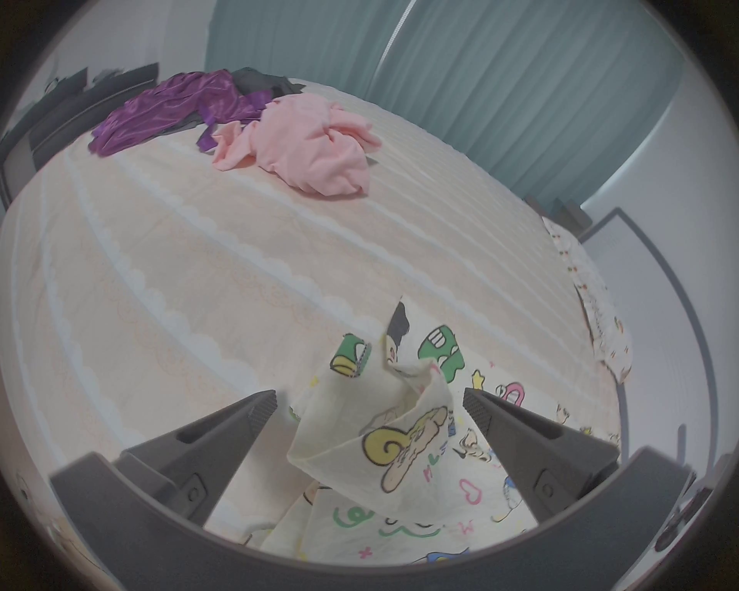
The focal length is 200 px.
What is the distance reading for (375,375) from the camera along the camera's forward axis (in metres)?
0.132

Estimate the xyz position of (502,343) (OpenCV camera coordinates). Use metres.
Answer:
(0.156, 0.055, 0.201)

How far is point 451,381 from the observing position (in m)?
0.152

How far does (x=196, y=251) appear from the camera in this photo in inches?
5.02

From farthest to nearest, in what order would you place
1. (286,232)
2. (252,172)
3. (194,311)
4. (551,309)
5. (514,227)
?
(514,227), (551,309), (252,172), (286,232), (194,311)

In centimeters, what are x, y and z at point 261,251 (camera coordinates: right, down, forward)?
(-8.7, -3.6, 15.1)

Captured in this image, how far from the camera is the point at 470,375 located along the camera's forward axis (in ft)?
0.538

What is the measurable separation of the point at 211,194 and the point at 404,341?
0.235m

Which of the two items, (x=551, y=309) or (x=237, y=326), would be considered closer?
(x=237, y=326)

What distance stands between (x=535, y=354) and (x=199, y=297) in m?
0.373

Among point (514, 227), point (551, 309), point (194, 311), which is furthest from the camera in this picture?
point (514, 227)

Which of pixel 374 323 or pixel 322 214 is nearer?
pixel 374 323

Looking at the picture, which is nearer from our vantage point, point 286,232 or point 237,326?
point 237,326

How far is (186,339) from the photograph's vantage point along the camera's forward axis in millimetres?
98

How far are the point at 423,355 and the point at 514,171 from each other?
1544 mm

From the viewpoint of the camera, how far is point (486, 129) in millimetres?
875

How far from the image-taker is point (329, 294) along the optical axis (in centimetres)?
15.5

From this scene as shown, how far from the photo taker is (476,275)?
0.248 m

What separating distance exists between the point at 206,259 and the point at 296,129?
167 mm

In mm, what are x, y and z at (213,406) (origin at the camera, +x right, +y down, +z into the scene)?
(-89, 64, 88)

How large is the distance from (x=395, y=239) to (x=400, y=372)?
14.3 cm

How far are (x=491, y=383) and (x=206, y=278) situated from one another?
10.49 inches

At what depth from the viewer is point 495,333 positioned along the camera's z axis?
0.671 ft
